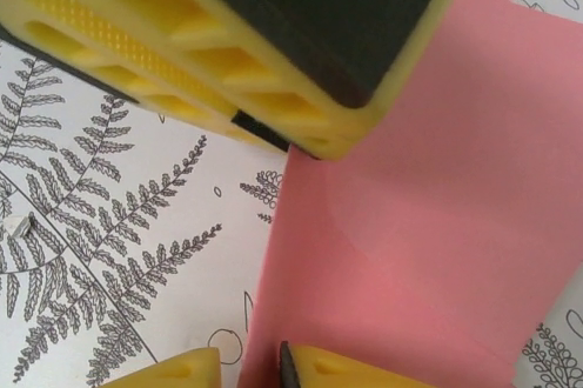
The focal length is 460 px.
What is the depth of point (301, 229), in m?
0.117
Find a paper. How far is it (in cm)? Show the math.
Pixel: (423, 252)
Edges: (283, 183), (542, 318)
Span in the image = √((542 - 283)² + (318 - 183)²) = 292 px
True span ≈ 6.9 cm
Depth = focal length × true span / span in the image = 460 × 6.9 / 292 = 10.9 cm
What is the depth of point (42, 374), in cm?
10.9
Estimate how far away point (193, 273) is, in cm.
11.7
